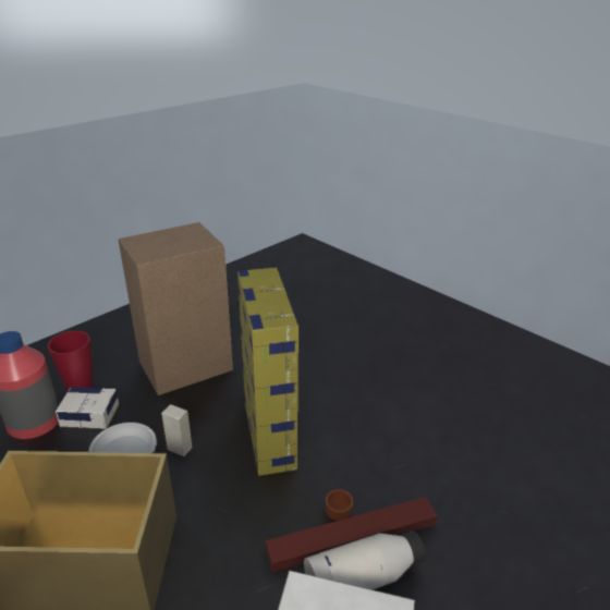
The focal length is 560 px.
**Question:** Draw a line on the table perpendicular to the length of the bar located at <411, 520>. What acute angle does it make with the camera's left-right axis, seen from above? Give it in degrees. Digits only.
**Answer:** 71

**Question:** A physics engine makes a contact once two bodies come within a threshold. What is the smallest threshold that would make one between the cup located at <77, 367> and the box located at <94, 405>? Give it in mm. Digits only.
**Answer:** 9

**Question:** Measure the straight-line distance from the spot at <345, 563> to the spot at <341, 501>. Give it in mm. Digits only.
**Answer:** 111

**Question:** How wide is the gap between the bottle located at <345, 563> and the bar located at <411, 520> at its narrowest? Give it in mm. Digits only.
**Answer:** 11

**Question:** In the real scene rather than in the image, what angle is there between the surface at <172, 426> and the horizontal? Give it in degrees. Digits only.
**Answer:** 90

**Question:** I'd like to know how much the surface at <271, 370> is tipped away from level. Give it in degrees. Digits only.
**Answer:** 90

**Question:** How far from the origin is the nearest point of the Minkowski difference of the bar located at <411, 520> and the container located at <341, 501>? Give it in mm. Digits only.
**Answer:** 8

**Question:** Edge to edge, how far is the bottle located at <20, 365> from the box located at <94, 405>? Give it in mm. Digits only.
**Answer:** 6

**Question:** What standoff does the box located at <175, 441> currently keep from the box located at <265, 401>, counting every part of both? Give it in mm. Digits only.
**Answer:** 75

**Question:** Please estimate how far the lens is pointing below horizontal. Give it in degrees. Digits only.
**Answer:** 32

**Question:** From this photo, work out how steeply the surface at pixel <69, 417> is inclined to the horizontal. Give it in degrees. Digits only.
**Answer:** 89

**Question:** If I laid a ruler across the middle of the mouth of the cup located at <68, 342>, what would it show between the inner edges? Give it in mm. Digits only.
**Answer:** 49

